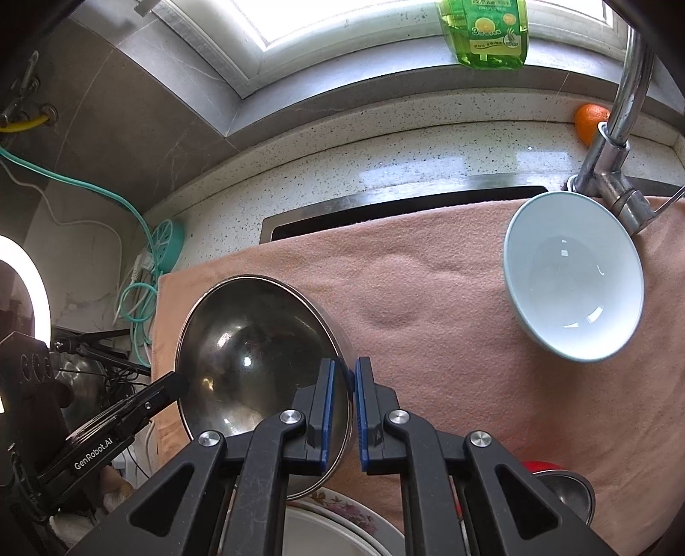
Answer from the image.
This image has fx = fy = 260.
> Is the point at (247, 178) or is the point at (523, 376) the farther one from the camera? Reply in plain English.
The point at (247, 178), I'd say.
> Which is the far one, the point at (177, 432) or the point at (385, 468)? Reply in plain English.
The point at (177, 432) is further away.
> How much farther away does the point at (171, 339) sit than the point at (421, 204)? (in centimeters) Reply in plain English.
Depth difference is 5.4 cm.
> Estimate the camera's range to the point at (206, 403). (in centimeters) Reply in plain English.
17.5 cm or so.
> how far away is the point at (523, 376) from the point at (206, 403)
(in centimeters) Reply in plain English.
The distance is about 24.1 cm.
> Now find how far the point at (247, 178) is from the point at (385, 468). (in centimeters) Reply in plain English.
44.0 cm or so.
